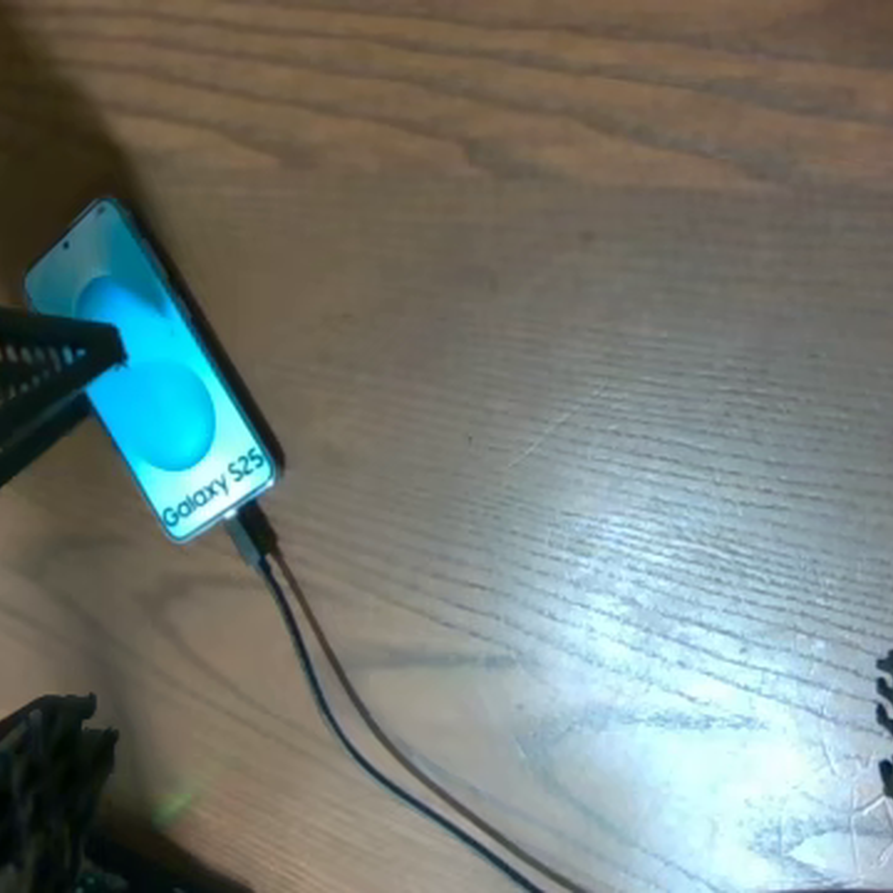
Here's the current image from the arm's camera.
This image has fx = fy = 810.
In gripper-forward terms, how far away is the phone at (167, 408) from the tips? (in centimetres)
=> About 26.1 cm.
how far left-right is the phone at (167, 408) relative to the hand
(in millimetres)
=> 133 mm to the left or so.
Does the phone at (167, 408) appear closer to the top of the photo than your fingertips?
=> Yes.
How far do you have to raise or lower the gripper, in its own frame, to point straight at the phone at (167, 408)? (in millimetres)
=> You'd move 64 mm down.
